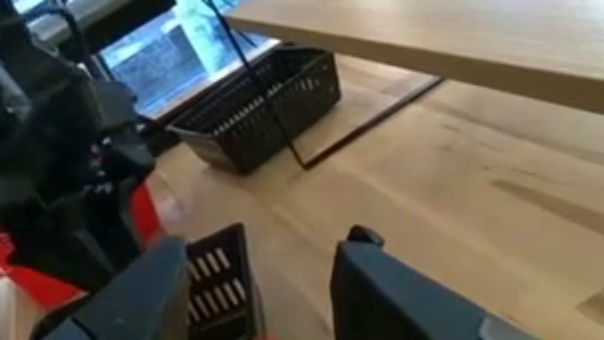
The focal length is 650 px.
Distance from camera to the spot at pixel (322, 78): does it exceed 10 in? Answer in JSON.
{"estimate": true}
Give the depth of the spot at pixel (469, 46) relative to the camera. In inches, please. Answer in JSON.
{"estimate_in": 9.4}
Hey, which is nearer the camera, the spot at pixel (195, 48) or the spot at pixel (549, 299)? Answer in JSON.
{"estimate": "spot at pixel (549, 299)"}
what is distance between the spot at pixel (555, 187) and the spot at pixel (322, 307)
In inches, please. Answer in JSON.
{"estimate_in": 6.0}
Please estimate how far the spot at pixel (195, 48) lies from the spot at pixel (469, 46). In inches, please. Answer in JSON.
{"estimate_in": 124.5}
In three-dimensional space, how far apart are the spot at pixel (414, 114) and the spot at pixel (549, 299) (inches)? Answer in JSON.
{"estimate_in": 9.8}
